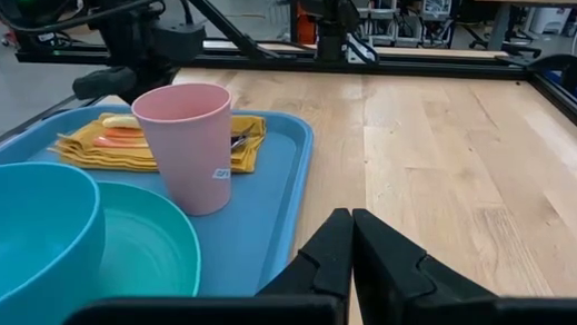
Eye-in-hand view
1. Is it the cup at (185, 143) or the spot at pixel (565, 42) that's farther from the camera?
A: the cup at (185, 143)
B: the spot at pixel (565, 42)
B
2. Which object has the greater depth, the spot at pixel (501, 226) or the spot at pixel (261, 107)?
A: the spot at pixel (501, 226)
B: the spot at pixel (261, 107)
B
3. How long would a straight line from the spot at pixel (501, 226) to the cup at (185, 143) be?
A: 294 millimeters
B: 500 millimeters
A
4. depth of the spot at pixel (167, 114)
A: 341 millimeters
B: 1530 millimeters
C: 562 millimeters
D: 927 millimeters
A
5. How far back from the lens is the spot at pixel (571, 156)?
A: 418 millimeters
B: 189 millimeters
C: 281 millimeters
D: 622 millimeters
A
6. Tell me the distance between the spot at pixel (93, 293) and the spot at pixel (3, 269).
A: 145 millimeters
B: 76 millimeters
B
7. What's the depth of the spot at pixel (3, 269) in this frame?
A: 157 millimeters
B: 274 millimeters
B
